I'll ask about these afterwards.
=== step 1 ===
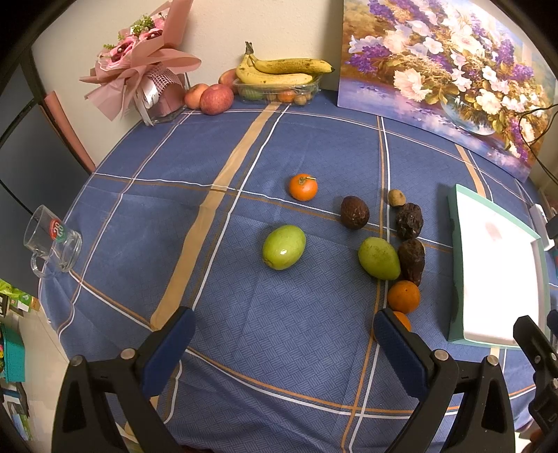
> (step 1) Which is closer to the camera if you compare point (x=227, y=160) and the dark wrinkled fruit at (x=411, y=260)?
the dark wrinkled fruit at (x=411, y=260)
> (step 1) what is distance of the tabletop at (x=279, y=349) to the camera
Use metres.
~0.190 metres
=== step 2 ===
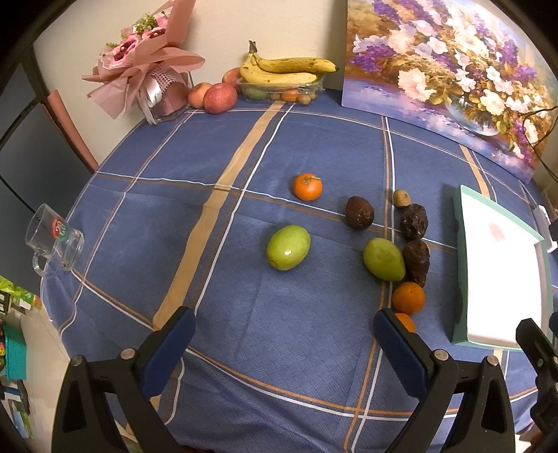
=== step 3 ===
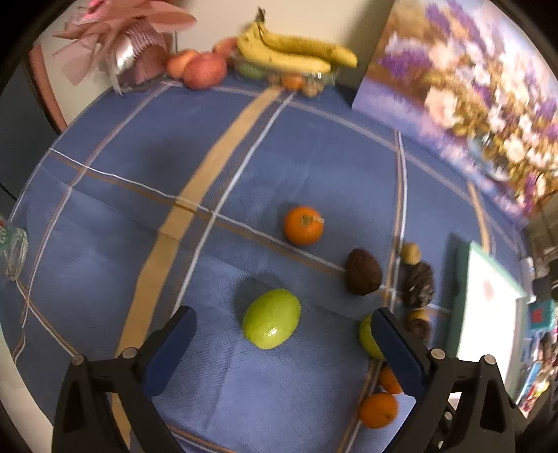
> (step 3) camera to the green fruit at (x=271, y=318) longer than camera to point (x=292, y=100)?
no
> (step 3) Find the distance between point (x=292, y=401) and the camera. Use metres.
~0.145 metres
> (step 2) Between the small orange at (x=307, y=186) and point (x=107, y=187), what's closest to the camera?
the small orange at (x=307, y=186)
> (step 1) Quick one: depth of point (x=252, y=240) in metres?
~0.245 metres
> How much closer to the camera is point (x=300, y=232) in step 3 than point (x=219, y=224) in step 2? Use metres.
0.078 metres
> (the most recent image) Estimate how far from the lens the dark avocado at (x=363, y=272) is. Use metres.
~0.171 metres
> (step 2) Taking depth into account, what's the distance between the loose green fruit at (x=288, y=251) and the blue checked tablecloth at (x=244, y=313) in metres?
~0.078 metres
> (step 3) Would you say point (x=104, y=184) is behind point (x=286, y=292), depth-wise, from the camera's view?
yes
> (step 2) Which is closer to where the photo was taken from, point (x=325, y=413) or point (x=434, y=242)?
point (x=325, y=413)
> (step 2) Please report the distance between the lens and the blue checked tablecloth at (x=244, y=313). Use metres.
~0.207 metres
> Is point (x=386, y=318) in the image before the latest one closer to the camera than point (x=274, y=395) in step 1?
yes
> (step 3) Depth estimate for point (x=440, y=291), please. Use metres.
~0.204 metres
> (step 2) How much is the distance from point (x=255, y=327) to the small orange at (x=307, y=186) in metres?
~0.167 metres
